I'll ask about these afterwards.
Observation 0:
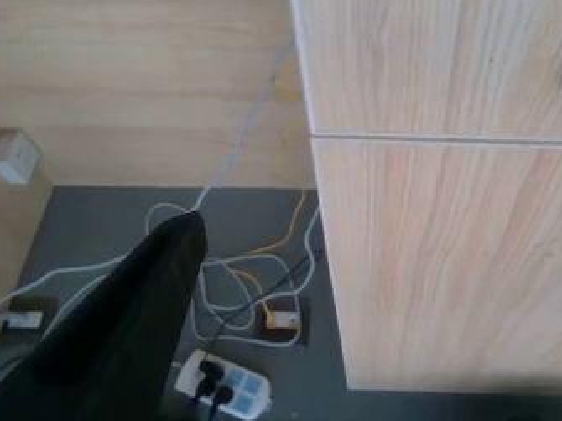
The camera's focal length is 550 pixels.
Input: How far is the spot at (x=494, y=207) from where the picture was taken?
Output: 43.6 cm.
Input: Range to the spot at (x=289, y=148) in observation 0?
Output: 110.5 cm.
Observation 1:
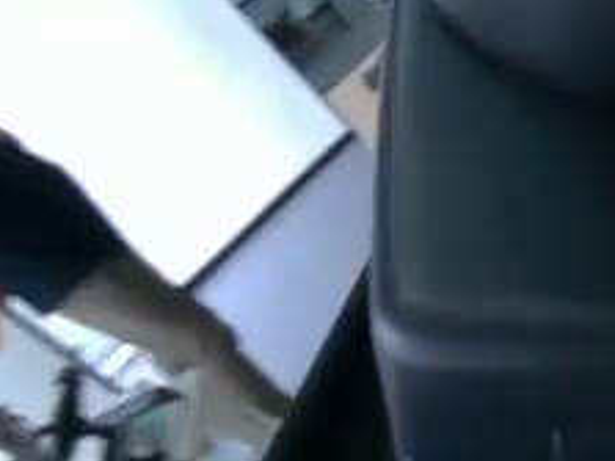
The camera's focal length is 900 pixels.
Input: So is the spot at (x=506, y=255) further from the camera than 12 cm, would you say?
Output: Nope.
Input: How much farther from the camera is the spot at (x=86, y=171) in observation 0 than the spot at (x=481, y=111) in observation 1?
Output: 120.2 cm.
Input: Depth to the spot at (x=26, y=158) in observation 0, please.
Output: 118.9 cm.
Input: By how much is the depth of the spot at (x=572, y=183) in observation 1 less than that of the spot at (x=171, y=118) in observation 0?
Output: 102.9 cm.
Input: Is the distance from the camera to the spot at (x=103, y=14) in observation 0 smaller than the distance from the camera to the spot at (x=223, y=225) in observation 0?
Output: Yep.
